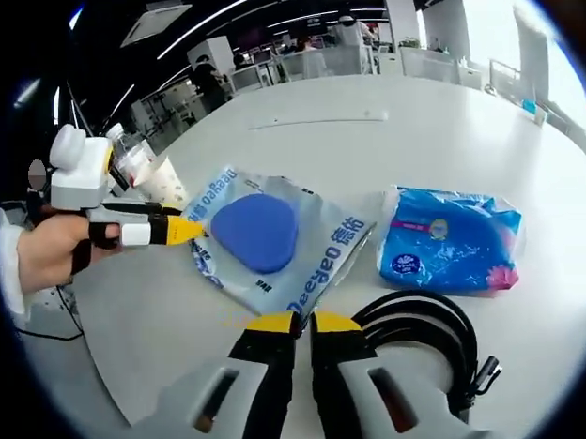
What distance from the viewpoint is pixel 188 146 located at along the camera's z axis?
50.5 cm

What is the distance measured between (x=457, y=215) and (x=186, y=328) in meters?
0.256

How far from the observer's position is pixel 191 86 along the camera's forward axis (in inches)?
133.23

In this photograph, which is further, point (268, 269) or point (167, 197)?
point (167, 197)

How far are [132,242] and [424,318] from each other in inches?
8.76

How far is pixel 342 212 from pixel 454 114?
40.3cm

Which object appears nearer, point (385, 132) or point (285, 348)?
point (285, 348)

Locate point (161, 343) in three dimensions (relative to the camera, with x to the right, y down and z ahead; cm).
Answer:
(-13.4, 12.3, 13.6)

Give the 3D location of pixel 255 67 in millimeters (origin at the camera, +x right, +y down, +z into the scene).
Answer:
(-524, -2064, 2055)

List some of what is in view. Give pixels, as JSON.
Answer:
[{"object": "black cable", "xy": [429, 325]}]

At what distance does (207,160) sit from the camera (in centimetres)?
36.9

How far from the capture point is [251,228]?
188 millimetres

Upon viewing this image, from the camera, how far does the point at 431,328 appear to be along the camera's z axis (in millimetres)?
88

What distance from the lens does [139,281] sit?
201 millimetres

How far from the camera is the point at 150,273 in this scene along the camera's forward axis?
0.204 metres

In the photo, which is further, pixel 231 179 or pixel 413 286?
pixel 231 179

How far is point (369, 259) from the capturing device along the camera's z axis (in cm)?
14.6

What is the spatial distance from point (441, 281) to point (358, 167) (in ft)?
0.534
